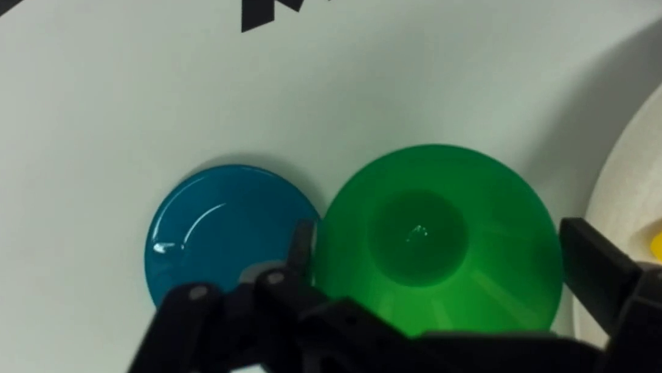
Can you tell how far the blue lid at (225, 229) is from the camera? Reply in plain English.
23 centimetres, roughly.
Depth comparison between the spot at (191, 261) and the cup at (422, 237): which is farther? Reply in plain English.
It would be the spot at (191, 261).
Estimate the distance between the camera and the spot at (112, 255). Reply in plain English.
About 25 centimetres.
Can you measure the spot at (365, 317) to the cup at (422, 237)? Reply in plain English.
Somewhere around 7 centimetres.
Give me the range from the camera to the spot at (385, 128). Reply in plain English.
Somewhere near 22 centimetres.
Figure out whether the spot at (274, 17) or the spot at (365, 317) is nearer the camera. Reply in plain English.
The spot at (365, 317).
